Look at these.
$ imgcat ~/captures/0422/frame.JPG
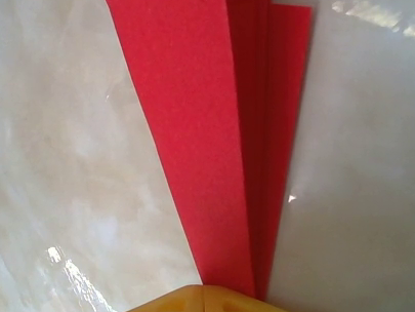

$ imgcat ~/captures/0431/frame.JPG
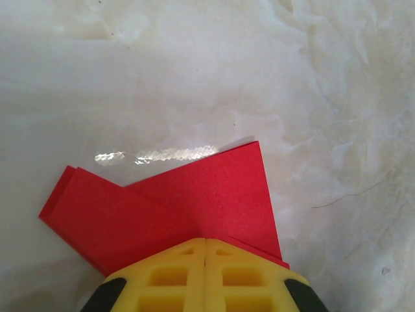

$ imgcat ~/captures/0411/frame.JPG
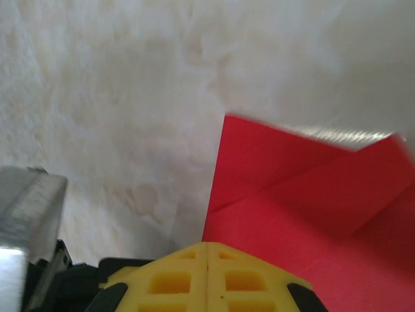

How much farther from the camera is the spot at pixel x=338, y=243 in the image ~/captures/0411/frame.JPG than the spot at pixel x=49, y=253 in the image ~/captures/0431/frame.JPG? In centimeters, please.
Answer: 2.7
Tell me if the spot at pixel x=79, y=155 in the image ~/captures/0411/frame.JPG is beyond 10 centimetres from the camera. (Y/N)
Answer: Y
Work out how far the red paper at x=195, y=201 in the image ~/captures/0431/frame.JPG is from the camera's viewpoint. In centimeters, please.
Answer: 9.2
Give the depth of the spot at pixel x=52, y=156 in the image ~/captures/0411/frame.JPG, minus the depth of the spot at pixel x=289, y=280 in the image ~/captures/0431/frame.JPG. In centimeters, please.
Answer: 22.5
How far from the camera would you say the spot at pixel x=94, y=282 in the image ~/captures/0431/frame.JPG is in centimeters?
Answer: 7.5
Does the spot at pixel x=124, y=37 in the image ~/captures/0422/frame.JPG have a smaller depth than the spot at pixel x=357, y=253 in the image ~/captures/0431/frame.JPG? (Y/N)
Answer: Y
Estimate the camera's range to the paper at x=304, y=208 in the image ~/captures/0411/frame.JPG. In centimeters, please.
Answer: 10.4
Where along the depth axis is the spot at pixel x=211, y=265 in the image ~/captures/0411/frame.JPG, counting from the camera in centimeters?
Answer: 7.2
